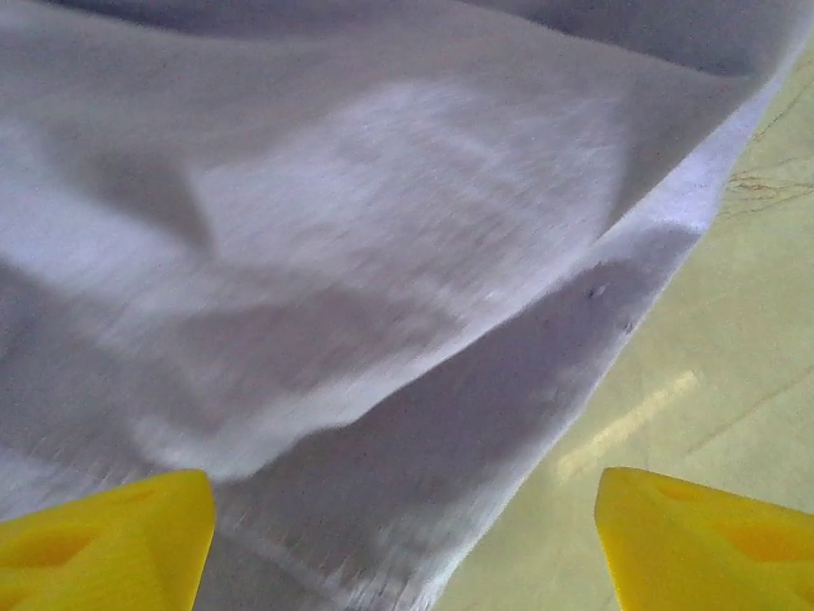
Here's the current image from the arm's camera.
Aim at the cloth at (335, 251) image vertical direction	up
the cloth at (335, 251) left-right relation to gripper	left
